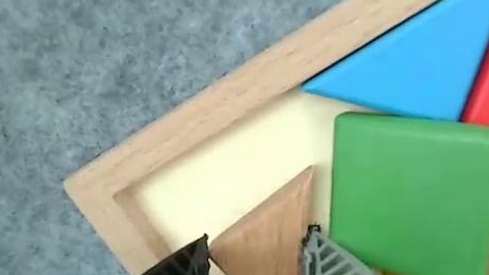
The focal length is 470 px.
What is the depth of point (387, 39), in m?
0.101
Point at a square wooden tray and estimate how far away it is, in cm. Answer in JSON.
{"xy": [168, 187], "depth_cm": 12.2}
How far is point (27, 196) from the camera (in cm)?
13.2
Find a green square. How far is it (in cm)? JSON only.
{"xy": [419, 182], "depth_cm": 10.6}
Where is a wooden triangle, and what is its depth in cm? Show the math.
Pixel: (257, 251)
Edge pixels: (212, 241), (299, 252)
Span in pixels = sqrt((299 - 212)^2 + (252 - 241)^2) = 88 px
True span: about 2.2 cm
Distance = focal length * true span / span in pixels = 470 * 2.2 / 88 = 11.8 cm
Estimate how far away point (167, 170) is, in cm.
12.1
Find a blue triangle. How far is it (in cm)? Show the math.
Pixel: (419, 69)
Edge pixels: (408, 18), (462, 108)
Span in pixels = sqrt((462 - 408)^2 + (108 - 18)^2) = 105 px
True span: about 2.3 cm
Distance = focal length * true span / span in pixels = 470 * 2.3 / 105 = 10.3 cm
